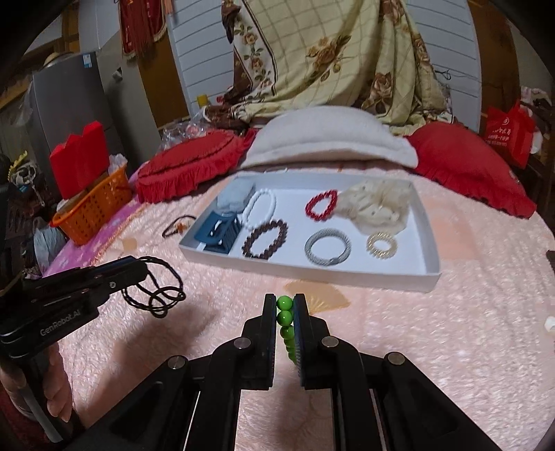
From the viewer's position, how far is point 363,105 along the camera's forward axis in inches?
29.15

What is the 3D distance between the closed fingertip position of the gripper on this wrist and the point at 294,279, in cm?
12.0

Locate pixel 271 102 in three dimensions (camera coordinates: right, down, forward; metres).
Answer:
(-0.036, -0.646, 0.805)

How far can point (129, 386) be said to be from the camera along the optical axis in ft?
0.54

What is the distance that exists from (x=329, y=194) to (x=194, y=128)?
90.9cm

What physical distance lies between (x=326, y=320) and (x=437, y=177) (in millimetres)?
388

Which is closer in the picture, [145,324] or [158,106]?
[145,324]

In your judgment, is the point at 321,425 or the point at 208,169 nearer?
the point at 321,425

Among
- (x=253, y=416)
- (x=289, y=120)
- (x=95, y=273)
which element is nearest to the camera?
(x=95, y=273)

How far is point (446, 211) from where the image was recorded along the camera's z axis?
282 millimetres

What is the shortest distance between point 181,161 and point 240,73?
70.0cm

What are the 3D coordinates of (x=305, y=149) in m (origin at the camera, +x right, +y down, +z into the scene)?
(0.055, -0.206, 0.423)

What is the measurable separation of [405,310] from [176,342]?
0.843 feet

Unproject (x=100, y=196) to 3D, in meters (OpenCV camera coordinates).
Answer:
(-0.541, -0.150, 0.463)

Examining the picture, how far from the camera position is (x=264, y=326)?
0.301 feet

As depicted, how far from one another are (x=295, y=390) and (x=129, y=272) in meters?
0.17

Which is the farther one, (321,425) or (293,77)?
(293,77)

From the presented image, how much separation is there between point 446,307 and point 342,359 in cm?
20.0

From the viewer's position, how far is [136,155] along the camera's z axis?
1.43m

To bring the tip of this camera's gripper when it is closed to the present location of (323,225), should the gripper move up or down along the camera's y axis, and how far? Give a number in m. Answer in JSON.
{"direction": "up", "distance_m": 0.067}

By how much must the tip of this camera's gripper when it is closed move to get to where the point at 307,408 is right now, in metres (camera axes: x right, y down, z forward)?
(0.023, 0.102, 0.015)

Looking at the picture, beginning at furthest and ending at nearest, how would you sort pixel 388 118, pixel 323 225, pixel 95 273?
pixel 388 118 → pixel 323 225 → pixel 95 273

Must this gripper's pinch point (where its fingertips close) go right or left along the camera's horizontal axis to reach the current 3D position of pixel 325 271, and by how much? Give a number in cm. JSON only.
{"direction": "right", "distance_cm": 4.7}

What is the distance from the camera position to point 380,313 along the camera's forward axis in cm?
19.7

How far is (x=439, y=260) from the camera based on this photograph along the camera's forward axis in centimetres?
18.8

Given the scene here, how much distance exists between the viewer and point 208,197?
0.41 meters

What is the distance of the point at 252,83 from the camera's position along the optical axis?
840 mm
